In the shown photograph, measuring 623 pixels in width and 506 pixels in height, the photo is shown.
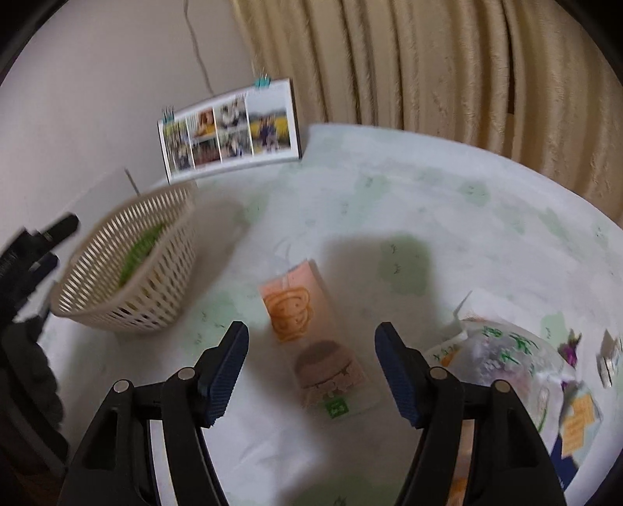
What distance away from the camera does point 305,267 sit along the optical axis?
0.20m

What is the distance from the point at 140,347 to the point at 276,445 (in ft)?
0.48

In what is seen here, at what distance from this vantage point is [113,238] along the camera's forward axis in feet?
0.72

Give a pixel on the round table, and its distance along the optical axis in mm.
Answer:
[428, 218], 218 mm

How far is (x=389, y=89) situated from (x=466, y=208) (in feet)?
2.00

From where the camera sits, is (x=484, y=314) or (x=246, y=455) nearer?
(x=246, y=455)

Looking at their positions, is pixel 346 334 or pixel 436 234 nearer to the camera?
pixel 346 334

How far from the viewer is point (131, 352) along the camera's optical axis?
0.528ft

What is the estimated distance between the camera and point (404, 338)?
14.2 cm

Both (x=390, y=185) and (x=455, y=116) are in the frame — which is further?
(x=455, y=116)

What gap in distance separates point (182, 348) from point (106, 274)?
153 mm

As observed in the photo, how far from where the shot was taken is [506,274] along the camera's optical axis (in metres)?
0.15

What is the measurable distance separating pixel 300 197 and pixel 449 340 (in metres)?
0.22

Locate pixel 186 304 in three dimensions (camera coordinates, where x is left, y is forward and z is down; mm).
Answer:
(110, 191, 37)

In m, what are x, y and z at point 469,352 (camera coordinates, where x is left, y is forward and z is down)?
(-0.090, 0.107, 0.050)

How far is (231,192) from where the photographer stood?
1.064ft

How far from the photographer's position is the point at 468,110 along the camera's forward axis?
0.47m

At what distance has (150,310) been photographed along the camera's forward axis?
0.452ft
